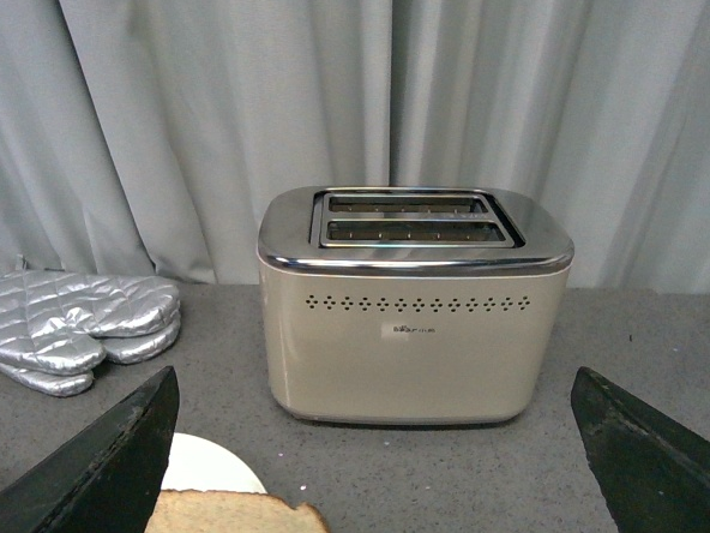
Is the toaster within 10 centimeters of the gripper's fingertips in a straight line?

No.

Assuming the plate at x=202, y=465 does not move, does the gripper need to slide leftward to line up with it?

Yes.

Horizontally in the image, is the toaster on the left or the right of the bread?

Right.

